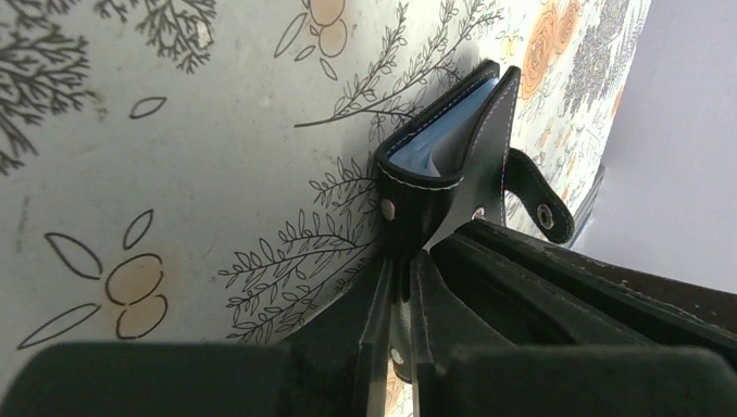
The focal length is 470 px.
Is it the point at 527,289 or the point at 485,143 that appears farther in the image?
the point at 485,143

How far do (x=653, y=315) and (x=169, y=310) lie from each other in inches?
3.90

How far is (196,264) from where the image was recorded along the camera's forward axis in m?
0.089

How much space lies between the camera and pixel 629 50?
462mm

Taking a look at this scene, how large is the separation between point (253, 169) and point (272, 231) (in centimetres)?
1.7

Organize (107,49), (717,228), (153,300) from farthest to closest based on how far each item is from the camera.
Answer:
(717,228), (153,300), (107,49)

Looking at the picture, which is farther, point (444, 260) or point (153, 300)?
point (444, 260)

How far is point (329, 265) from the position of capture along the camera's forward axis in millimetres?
128

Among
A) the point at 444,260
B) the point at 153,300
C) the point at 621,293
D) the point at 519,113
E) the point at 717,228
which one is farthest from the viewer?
the point at 717,228

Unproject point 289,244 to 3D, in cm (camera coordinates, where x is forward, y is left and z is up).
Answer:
(10.9, 1.8, -0.8)

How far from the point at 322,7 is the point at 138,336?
69mm

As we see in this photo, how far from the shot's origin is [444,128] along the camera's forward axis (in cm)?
13.1

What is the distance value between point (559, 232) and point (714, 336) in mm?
88

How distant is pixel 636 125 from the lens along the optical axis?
58.7 cm

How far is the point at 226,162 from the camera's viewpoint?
8.5 cm

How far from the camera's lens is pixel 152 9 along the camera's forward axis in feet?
0.214

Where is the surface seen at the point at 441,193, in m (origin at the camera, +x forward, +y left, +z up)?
(0.118, -0.019, 0.004)

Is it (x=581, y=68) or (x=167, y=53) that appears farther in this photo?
(x=581, y=68)

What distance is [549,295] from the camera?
10.9cm

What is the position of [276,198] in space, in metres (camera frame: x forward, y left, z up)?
(0.100, 0.019, 0.002)

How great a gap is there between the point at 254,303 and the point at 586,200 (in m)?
0.561

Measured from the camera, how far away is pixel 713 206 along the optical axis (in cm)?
57.4

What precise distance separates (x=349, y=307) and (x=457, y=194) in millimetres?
54
